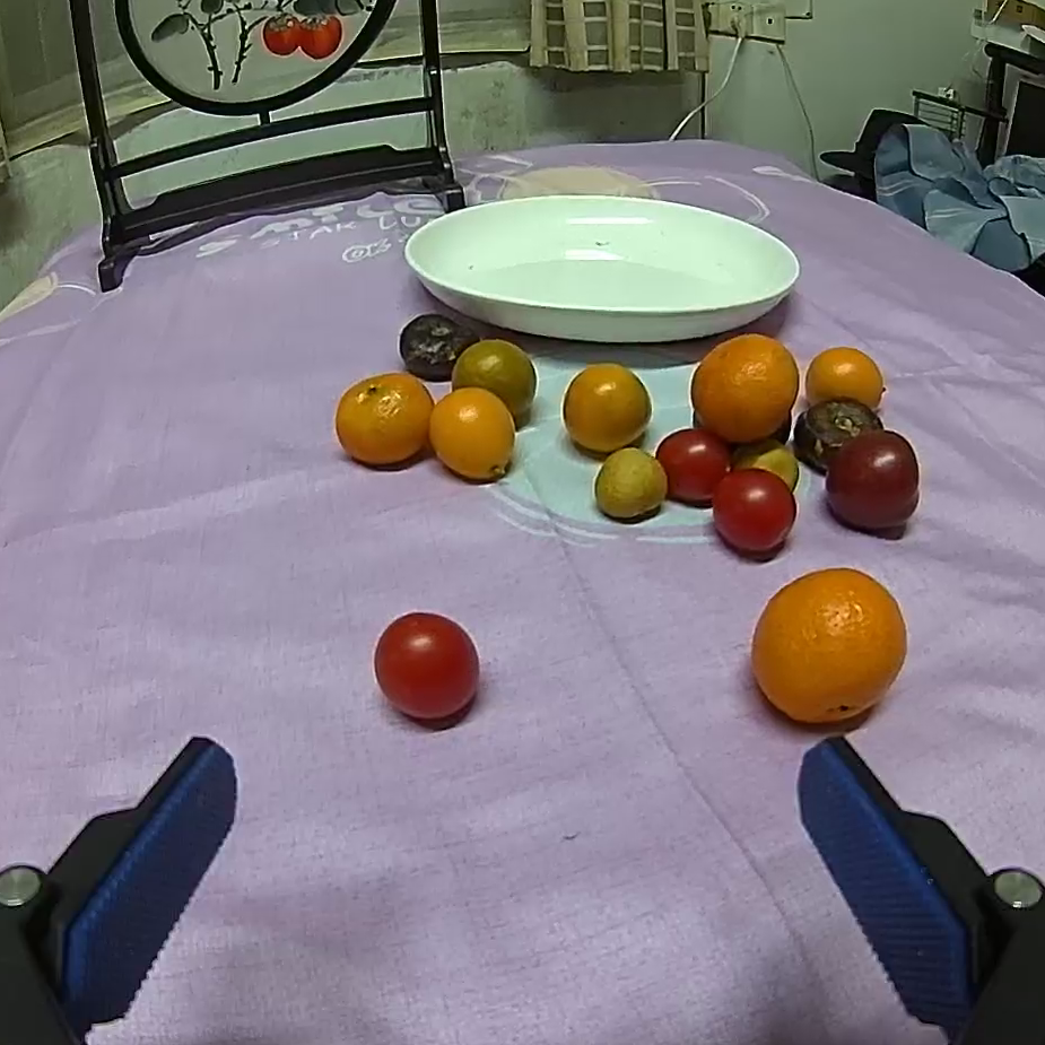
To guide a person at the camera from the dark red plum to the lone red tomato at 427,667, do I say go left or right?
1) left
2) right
1)
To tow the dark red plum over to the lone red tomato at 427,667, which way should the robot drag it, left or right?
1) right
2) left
2)
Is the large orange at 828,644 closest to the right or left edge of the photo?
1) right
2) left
1)
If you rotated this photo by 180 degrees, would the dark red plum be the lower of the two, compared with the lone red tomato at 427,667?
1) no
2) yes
2)
